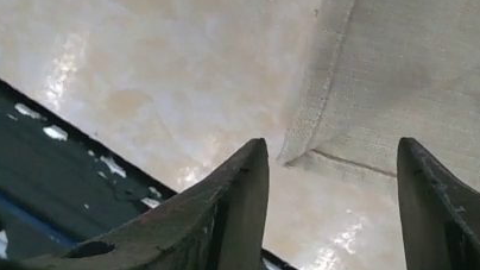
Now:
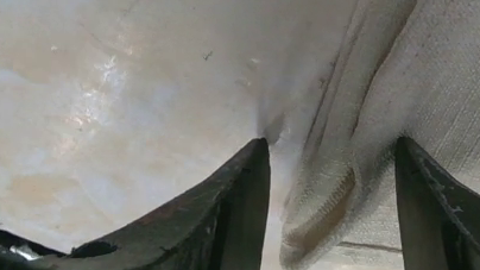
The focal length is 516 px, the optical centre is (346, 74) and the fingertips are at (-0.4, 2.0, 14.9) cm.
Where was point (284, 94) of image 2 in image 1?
[290, 20]
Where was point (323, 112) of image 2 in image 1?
[315, 44]
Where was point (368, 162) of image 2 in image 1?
[350, 85]
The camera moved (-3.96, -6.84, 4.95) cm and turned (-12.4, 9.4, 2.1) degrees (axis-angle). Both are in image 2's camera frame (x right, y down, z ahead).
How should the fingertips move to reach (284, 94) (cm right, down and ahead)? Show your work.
Same point in image 1: (290, 20)
Lens distortion: small
Corrected for the turn = (290, 20) rotated by (12.4, -9.4, -2.1) degrees = (192, -98)
Disparity in y = -98 − 94 = -192 px
Pixels from centre = -98 − 74 = -172 px
Depth = (focal length × move down − pixels from centre × move ahead) ÷ disparity = (516 × (-6.84) − (-172) × 4.95) ÷ (-192) = (-3529.44 − (-851.4)) ÷ (-192) = -2678.04 ÷ (-192) = 13.9 cm
Right of the camera = (x − centre x) × depth ÷ focal length = (284 − 346) × 13.9 ÷ 516 = -1.7 cm
Down from the camera = (y − centre y) × depth ÷ focal length = (94 − 74) × 13.9 ÷ 516 = 0.5 cm
Offset = (right, down, depth) − fingertips = (-1.7, 0.5, 13.9) − (-0.4, 2.0, 14.9) = (-1.3, -1.5, -1.0) cm
Between the fingers? maybe
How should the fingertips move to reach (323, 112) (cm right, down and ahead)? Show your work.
Same point in image 1: (315, 44)
Lens distortion: small
Corrected for the turn = (315, 44) rotated by (12.4, -9.4, -2.1) degrees = (222, -71)
Disparity in y = -71 − 112 = -183 px
Pixels from centre = -71 − 74 = -145 px
Depth = (focal length × move down − pixels from centre × move ahead) ÷ disparity = (516 × (-6.84) − (-145) × 4.95) ÷ (-183) = (-3529.44 − (-717.75)) ÷ (-183) = -2811.69 ÷ (-183) = 15.4 cm
Right of the camera = (x − centre x) × depth ÷ focal length = (323 − 346) × 15.4 ÷ 516 = -0.7 cm
Down from the camera = (y − centre y) × depth ÷ focal length = (112 − 74) × 15.4 ÷ 516 = 1.1 cm
Offset = (right, down, depth) − fingertips = (-0.7, 1.1, 15.4) − (-0.4, 2.0, 14.9) = (-0.3, -0.9, 0.5) cm
Between the fingers? maybe
